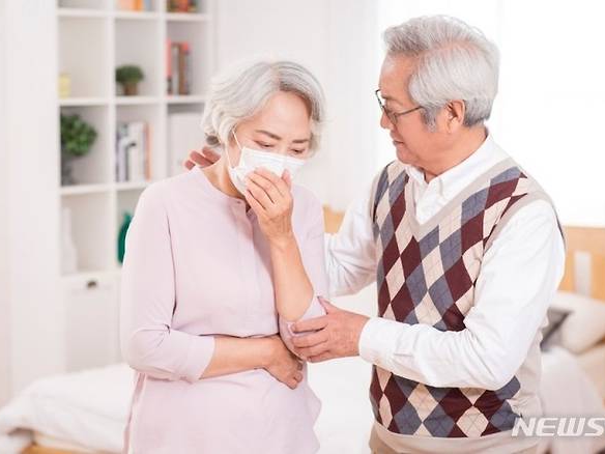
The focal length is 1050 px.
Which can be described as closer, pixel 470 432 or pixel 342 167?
pixel 470 432

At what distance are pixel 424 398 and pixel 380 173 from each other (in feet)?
1.60

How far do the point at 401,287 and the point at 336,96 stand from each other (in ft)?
8.46

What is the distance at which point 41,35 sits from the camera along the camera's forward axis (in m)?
4.27

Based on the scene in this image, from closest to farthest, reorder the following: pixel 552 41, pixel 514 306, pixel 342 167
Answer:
pixel 514 306 < pixel 552 41 < pixel 342 167

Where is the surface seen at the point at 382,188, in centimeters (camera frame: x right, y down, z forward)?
(17, -8, 217)

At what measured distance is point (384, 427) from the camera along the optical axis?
82.0 inches

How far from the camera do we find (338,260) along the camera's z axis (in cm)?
229

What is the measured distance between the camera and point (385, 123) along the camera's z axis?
2020mm

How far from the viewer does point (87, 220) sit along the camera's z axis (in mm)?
4752

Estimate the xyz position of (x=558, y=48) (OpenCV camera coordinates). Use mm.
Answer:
(943, -657, 3858)

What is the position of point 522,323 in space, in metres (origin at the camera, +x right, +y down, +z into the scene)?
(0.39, 0.17, 1.85)

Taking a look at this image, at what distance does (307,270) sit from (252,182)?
0.78 feet

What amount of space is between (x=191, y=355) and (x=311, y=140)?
17.9 inches

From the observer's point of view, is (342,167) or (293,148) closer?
(293,148)

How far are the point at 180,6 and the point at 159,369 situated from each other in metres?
3.36

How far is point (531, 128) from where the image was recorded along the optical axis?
3980mm

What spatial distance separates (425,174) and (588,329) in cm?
189

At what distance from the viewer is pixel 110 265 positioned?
15.3 ft

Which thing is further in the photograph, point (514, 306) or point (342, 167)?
point (342, 167)

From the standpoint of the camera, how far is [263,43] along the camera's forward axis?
482 centimetres

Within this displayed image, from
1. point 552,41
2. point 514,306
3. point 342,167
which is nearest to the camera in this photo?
point 514,306

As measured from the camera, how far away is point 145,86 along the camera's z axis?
4.89m
